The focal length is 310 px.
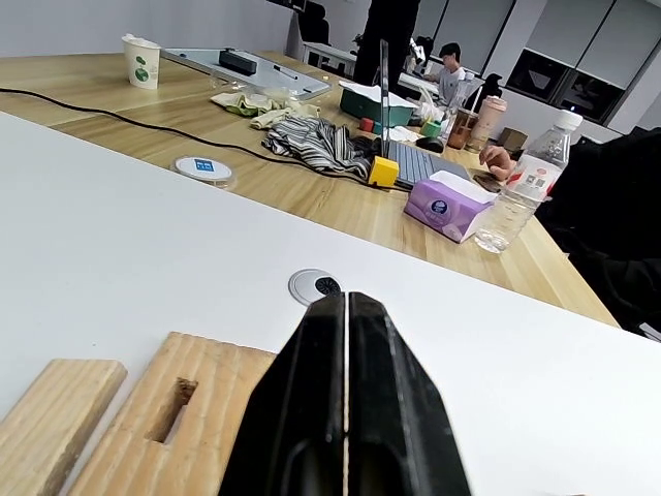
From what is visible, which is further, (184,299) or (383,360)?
(184,299)

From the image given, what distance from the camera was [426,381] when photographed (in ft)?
0.21

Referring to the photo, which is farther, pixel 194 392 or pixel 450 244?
pixel 450 244

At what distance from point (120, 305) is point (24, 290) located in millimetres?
55

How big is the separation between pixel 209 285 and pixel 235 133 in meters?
0.35

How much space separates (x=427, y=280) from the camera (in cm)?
32.1

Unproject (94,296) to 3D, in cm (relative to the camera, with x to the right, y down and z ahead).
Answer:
(-15.8, 1.6, 20.3)

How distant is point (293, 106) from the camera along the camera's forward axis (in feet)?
2.04

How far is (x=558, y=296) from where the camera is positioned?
40.4cm

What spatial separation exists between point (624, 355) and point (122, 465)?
430mm

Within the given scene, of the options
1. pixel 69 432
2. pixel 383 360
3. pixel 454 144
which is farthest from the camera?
pixel 454 144

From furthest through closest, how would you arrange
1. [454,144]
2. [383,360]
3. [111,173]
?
[454,144], [111,173], [383,360]

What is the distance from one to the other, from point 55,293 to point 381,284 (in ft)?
0.78

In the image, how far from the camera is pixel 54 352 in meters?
0.17

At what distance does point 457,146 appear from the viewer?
91.0cm

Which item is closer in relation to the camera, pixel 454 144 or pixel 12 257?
pixel 12 257

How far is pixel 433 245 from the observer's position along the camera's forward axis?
41.5cm

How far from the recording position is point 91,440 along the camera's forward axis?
0.469ft

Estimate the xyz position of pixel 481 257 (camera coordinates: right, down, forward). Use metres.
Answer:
(0.195, -0.018, 0.427)

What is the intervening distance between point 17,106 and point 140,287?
1.163 feet

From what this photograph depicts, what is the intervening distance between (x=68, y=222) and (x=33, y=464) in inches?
7.38

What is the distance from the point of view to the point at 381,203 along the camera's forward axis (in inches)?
18.33

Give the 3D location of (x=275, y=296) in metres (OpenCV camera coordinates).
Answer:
(-0.050, 0.020, 0.246)
